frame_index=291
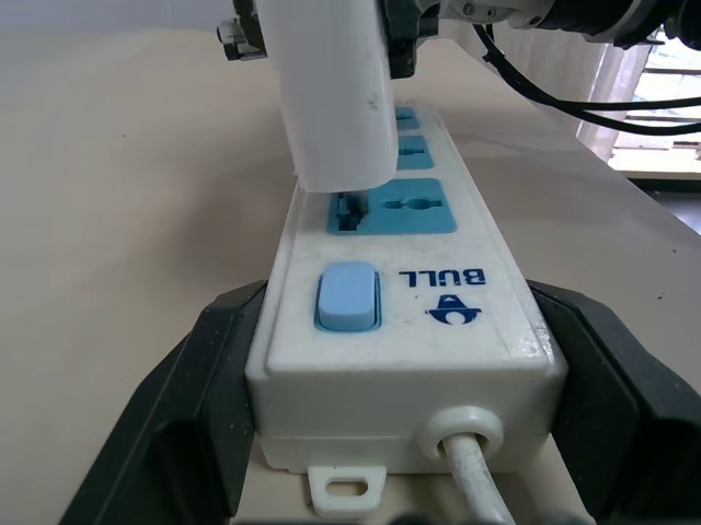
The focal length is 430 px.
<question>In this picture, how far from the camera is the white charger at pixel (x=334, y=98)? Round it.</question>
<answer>8 cm.</answer>
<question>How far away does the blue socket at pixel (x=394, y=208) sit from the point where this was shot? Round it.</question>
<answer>12 cm.</answer>
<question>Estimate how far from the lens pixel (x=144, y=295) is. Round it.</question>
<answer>15 cm.</answer>
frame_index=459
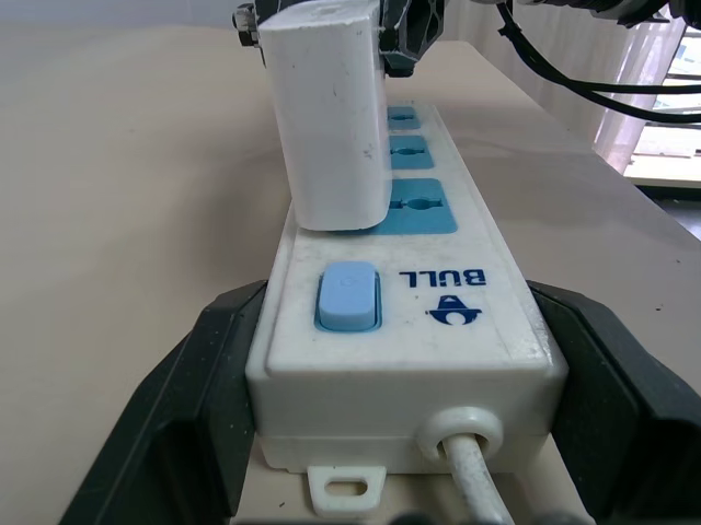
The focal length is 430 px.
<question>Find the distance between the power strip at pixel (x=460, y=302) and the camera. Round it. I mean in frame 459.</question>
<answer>9 cm.</answer>
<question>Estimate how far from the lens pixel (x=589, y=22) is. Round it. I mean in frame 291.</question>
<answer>22 cm.</answer>
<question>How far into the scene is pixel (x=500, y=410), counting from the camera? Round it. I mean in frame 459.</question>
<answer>8 cm.</answer>
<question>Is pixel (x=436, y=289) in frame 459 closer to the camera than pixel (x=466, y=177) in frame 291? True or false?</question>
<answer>True.</answer>
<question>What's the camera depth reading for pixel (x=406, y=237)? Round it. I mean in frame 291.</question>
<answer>11 cm.</answer>
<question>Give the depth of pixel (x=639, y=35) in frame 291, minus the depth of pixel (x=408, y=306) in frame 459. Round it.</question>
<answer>14 cm.</answer>
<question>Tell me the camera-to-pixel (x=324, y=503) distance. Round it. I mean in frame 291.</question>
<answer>9 cm.</answer>
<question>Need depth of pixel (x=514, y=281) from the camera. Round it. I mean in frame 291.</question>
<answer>9 cm.</answer>
